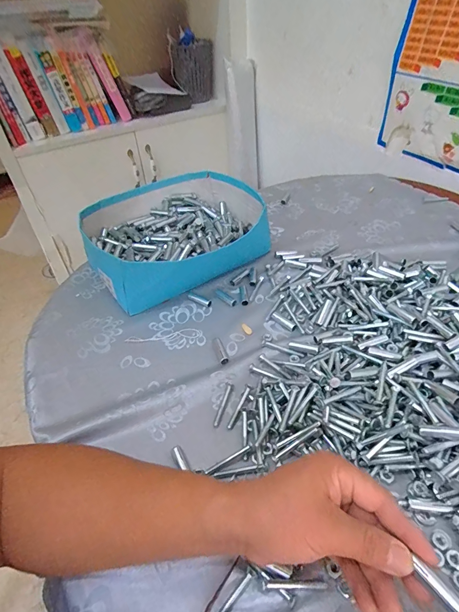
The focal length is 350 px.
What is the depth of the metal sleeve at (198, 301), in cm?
54.6
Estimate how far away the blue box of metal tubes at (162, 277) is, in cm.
61.7
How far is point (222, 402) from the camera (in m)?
0.408
